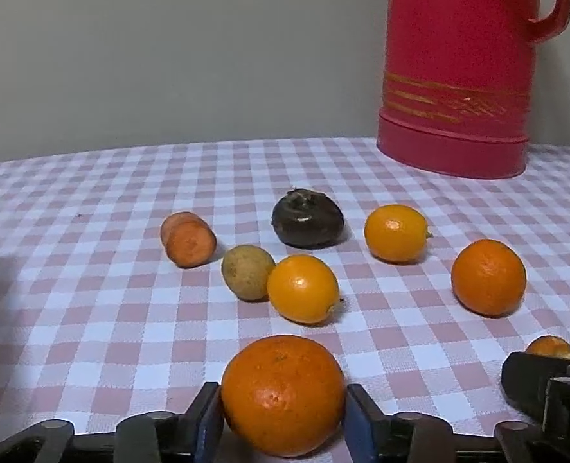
Q: Which is more close to camera, the spot at pixel column 366, row 455 or the large orange located at column 282, row 393?
A: The spot at pixel column 366, row 455
Q: Give the depth of the spot at pixel column 460, row 313 relative to the camera. In millimetres, please.
A: 226 mm
Q: Ranking the spot at pixel column 468, row 28 and the spot at pixel column 140, row 20 by distance from the camera, which comes out farther?
A: The spot at pixel column 140, row 20
Q: Figure out whether the spot at pixel column 268, row 182 or the spot at pixel column 302, row 459 is nearer the camera.
A: The spot at pixel column 302, row 459
Q: Give me the depth of the spot at pixel column 47, row 361. In millimetres, please.
A: 191 mm
Q: Next, the distance between the large orange located at column 282, row 393 and the spot at pixel column 140, row 20. In millimetres, please.
A: 445 mm
